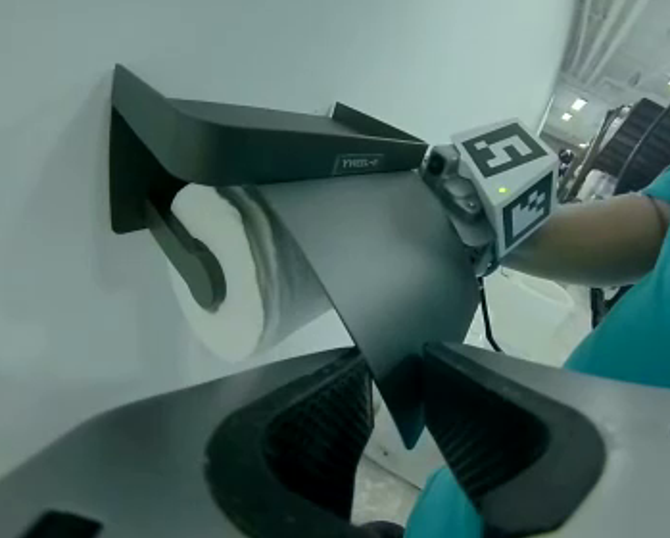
(1) Guess how far pixel <582, 185> is from the lens. Tell me briefly.
Solution: Looking through the camera, pixel <582, 185> is about 3.27 meters away.
(2) Is the camera more than 0.42 meters away from pixel <484, 254>?
Solution: No.
(3) Pixel <563, 258> and pixel <578, 79>: which of them is farther from the lens? Use a full sentence.
Solution: Between pixel <563, 258> and pixel <578, 79>, the object deeper in the scene is pixel <578, 79>.
(4) Tell me how far into the scene pixel <553, 319> sits, measured from the camera. Tell me briefly.
Solution: By my estimate, pixel <553, 319> is 1.70 meters from the camera.
(5) Camera-to-pixel <448, 198> range? Tell me briefly.
Solution: The camera is separated from pixel <448, 198> by 0.20 meters.
(6) Depth of pixel <594, 68> from the viewer? Tell me briefly.
Solution: Pixel <594, 68> appears at a camera distance of 2.04 meters.
(7) Estimate, in the real 3D scene, the distance from pixel <484, 254> to pixel <553, 319>. Use a full sentence.
Solution: A straight line from pixel <484, 254> to pixel <553, 319> would be 2.10 meters long.
(8) Length of the straight line joining pixel <448, 198> and pixel <594, 68>? Tell me briefly.
Solution: distance from pixel <448, 198> to pixel <594, 68> is roughly 4.13 meters
